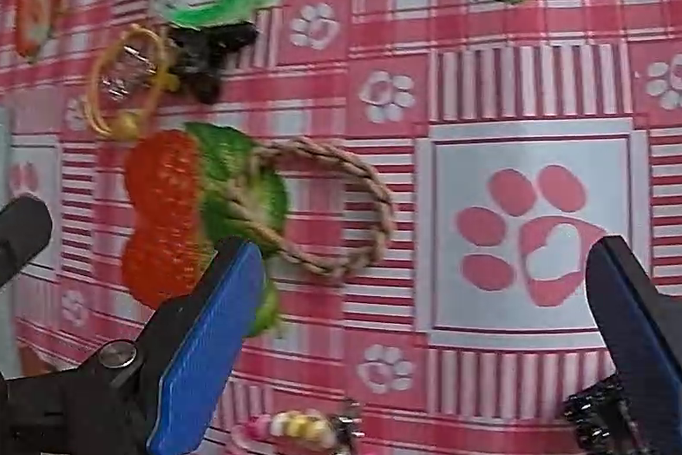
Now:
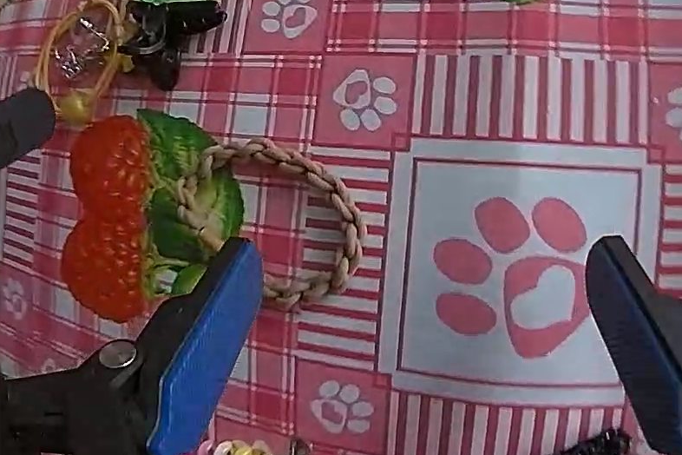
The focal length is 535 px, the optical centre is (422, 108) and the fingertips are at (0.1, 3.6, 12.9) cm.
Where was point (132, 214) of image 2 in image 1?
[185, 215]
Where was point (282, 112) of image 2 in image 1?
[316, 113]
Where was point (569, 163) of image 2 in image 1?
[566, 135]
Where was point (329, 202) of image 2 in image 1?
[363, 186]
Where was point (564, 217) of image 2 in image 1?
[565, 181]
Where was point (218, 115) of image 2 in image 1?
[259, 121]
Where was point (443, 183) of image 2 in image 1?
[460, 161]
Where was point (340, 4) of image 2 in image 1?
[358, 16]
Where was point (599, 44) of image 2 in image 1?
[583, 31]
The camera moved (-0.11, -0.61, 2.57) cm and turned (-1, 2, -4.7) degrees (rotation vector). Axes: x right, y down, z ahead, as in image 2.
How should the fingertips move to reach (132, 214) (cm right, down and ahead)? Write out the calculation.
Match in image 1: (185, 215)
Lens distortion: too large to triangulate
Estimated depth ≈ 16.7 cm
Right of the camera ≈ -10.3 cm
Down from the camera ≈ 3.7 cm
From the fingertips = (right, down, depth) − fingertips = (-10.3, 3.7, 16.7) − (0.1, 3.6, 12.9) = (-10.4, 0.1, 3.8) cm
Between the fingers? no
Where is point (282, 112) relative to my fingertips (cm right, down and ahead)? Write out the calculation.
Match in image 1: (316, 113)
Lens distortion: small
With the camera's turn undone = (316, 113) rotated by (1, -2, 4.7) degrees = (297, 94)
Disparity in y = 94 − 112 = -18 px
Pixels from centre = 94 − 108 = -14 px
Depth = (focal length × move down − pixels from centre × move ahead) / disparity = (535 × (-0.61) − (-14) × 2.57) / (-18) = (-326.35 − (-35.98)) / (-18) = -290.37 / (-18) = 16.1 cm
Right of the camera = (x − centre x) × depth / focal length = (282 − 422) × 16.1 / 535 = -4.2 cm
Down from the camera = (y − centre y) × depth / focal length = (112 − 108) × 16.1 / 535 = 0.1 cm
From the fingertips = (right, down, depth) − fingertips = (-4.2, 0.1, 16.1) − (0.1, 3.6, 12.9) = (-4.3, -3.5, 3.2) cm
Between the fingers? no
